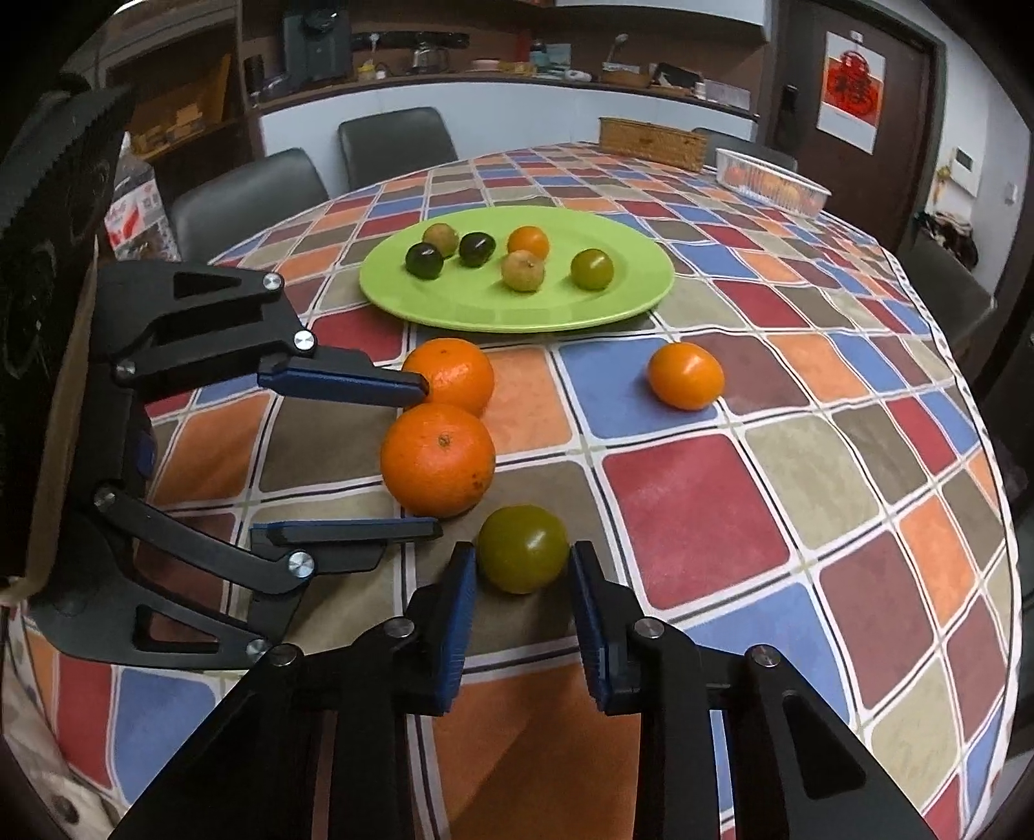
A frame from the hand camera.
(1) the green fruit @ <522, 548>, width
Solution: 0.028 m
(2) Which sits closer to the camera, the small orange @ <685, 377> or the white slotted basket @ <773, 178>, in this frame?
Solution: the small orange
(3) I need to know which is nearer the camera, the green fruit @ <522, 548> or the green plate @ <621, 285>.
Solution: the green fruit
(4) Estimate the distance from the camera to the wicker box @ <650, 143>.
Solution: 0.689 m
